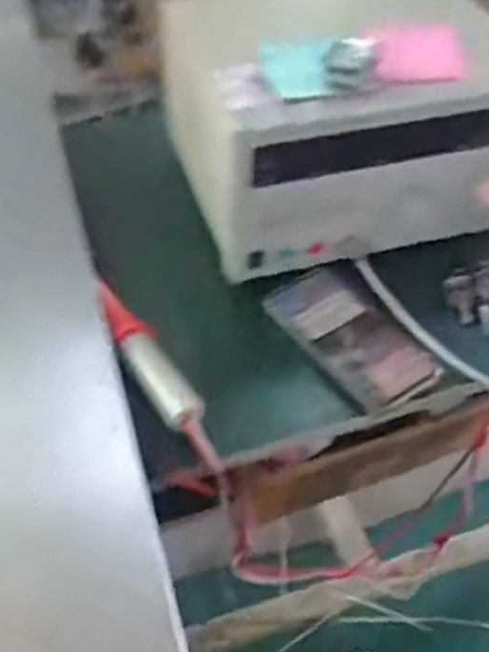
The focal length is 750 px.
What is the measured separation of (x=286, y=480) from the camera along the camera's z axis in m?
0.726

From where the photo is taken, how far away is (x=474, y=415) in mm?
735

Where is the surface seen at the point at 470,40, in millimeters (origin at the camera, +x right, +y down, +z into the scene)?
(214, -269, 703)

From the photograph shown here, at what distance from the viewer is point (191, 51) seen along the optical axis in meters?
0.803

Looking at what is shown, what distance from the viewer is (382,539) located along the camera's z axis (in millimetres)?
1336

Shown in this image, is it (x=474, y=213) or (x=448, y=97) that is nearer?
(x=448, y=97)

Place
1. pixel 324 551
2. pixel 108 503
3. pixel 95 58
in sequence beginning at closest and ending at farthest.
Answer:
pixel 108 503
pixel 324 551
pixel 95 58

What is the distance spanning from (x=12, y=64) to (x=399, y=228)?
852mm

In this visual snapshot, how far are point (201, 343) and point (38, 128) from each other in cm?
82.0

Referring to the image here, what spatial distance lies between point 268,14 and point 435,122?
25.7 centimetres

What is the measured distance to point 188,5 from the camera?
781 millimetres

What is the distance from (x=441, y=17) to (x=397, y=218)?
7.66 inches

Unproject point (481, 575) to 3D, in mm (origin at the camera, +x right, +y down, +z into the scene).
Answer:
(384, 402, 1209)

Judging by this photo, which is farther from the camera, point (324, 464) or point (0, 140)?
point (0, 140)

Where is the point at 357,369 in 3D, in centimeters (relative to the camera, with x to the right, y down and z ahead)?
(10.1, 3.9, 66.9)

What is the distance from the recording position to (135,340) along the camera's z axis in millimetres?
642

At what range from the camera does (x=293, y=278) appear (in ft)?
2.373

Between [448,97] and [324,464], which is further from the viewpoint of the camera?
[324,464]

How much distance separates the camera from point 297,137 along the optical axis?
2.038ft

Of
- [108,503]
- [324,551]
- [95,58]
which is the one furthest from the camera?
[95,58]

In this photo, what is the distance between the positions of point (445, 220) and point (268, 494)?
32.4 centimetres

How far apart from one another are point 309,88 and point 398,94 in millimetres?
78

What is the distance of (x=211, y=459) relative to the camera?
0.612 m
